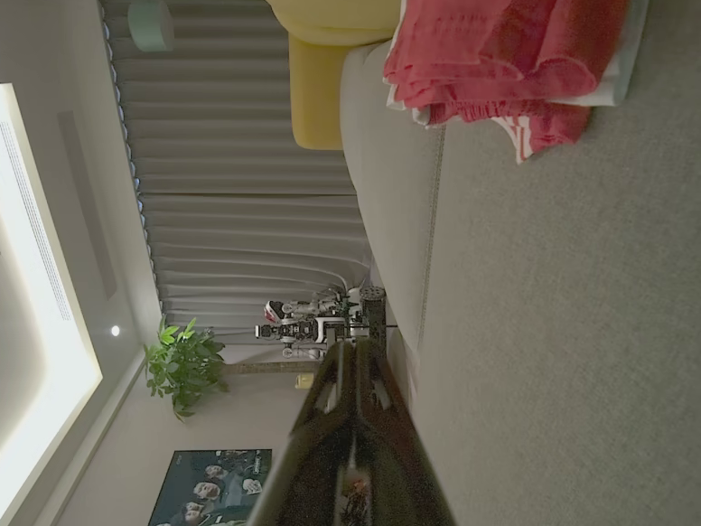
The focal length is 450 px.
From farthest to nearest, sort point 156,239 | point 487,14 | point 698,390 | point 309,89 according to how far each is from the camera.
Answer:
1. point 156,239
2. point 309,89
3. point 487,14
4. point 698,390

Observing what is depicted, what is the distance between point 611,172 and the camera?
0.616 feet

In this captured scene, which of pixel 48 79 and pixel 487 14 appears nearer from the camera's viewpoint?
pixel 487 14

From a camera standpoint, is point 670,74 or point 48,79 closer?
point 670,74

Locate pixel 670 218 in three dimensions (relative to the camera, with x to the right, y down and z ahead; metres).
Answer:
(0.115, -0.016, 0.159)

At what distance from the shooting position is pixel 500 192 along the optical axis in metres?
0.29

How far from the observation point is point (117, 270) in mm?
3625

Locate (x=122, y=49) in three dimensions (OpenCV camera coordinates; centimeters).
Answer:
(-151.3, -141.8, 295.2)

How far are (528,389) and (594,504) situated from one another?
6.6cm

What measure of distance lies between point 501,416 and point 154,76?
338.2 centimetres

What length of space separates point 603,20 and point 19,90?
3.21 meters

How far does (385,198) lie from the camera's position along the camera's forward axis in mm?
854

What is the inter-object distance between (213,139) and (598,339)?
3.35 m

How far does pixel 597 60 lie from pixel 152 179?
3.61 m

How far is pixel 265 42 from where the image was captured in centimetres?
292.5

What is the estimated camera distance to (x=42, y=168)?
8.925ft

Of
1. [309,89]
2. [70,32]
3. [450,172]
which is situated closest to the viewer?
[450,172]

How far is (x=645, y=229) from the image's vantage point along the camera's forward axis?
170mm

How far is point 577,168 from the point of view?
208mm

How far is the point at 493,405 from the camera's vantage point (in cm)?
30.4

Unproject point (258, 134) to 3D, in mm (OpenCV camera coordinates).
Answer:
(-654, -917, 3204)

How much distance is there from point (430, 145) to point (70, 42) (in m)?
3.23

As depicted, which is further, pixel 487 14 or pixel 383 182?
pixel 383 182
